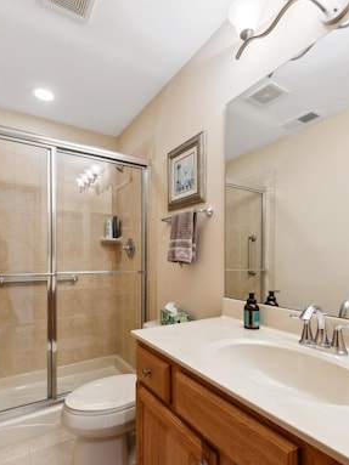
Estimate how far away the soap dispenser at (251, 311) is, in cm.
116.0
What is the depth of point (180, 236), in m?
1.566
